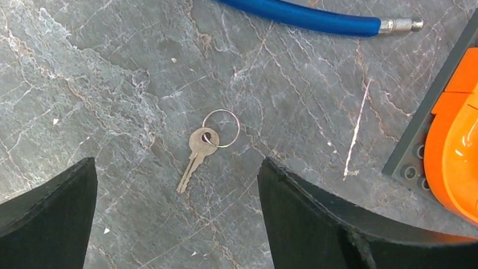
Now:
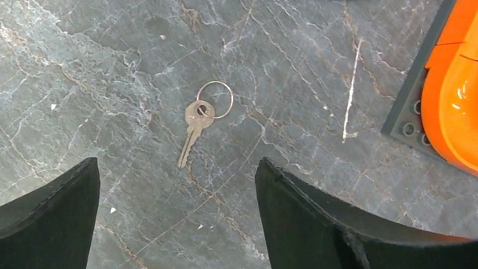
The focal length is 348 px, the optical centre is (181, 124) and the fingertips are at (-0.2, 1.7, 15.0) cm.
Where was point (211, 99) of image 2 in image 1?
[216, 127]
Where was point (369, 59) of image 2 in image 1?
[376, 99]
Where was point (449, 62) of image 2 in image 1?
[457, 110]
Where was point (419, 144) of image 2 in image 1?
[419, 188]
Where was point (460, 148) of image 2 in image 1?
[458, 195]
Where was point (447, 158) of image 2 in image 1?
[445, 204]
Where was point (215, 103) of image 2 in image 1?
[220, 130]
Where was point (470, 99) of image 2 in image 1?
[473, 147]
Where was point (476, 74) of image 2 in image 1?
out of view
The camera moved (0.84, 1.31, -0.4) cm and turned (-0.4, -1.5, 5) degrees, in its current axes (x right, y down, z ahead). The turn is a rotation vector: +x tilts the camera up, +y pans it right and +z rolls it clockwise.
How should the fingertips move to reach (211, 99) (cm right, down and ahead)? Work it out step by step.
Same point in image 1: (216, 127)
Lens distortion: small
With the camera's turn undone = (216, 127) rotated by (0.4, 1.5, -5) degrees = (225, 121)
Parallax in y = 121 - 99 = 22 px
Pixels from centre = 121 - 124 = -3 px
Depth = (focal length * move down - pixels from centre * move ahead) / parallax = (348 * 1.31 - (-3) * (-0.4)) / 22 = (455.88 - 1.2) / 22 = 454.68 / 22 = 20.7 cm
Right of the camera = (x - centre x) * depth / focal length = (211 - 181) * 20.7 / 348 = 1.8 cm
Down from the camera = (y - centre y) * depth / focal length = (99 - 124) * 20.7 / 348 = -1.5 cm
From the fingertips = (right, down, depth) - fingertips = (1.8, -1.5, 20.7) - (-0.2, 1.7, 15.0) = (2.0, -3.2, 5.7) cm
Between the fingers? no
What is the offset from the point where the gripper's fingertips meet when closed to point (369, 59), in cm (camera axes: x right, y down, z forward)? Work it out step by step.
Same point in image 1: (376, 99)
Lens distortion: small
With the camera's turn undone = (376, 99) rotated by (0.4, 1.5, -5) degrees = (385, 79)
Parallax in y = 79 - 59 = 20 px
Pixels from centre = 79 - 124 = -45 px
Depth = (focal length * move down - pixels from centre * move ahead) / parallax = (348 * 1.31 - (-45) * (-0.4)) / 20 = (455.88 - 18) / 20 = 437.88 / 20 = 21.9 cm
Right of the camera = (x - centre x) * depth / focal length = (369 - 181) * 21.9 / 348 = 11.8 cm
Down from the camera = (y - centre y) * depth / focal length = (59 - 124) * 21.9 / 348 = -4.1 cm
From the fingertips = (right, down, depth) - fingertips = (11.8, -4.1, 21.9) - (-0.2, 1.7, 15.0) = (12.0, -5.8, 6.9) cm
Between the fingers? no
